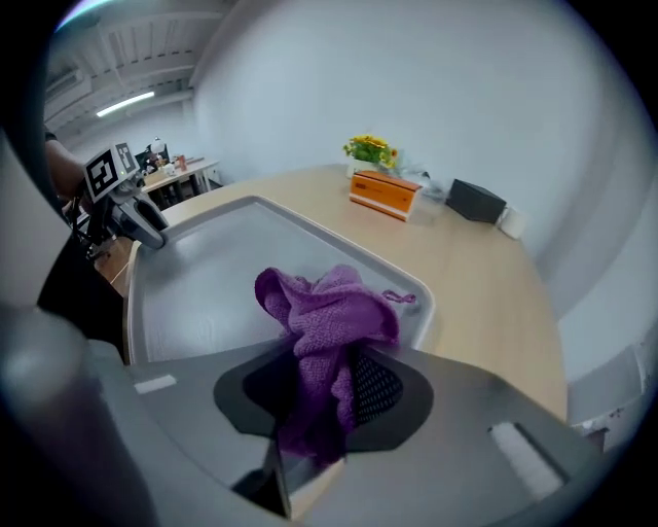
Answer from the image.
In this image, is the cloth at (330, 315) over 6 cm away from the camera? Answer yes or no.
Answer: yes
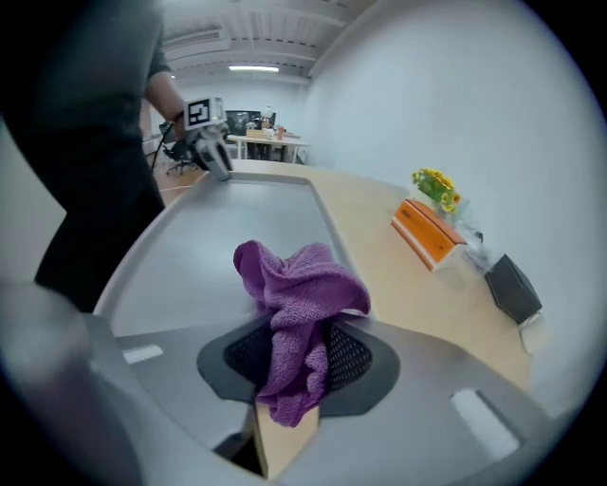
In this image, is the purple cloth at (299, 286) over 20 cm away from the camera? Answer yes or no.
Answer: no
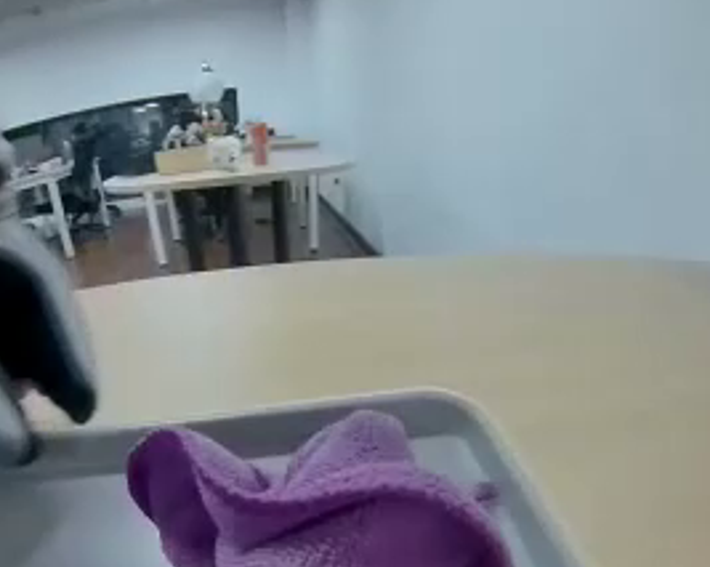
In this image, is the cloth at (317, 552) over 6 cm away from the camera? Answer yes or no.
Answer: yes
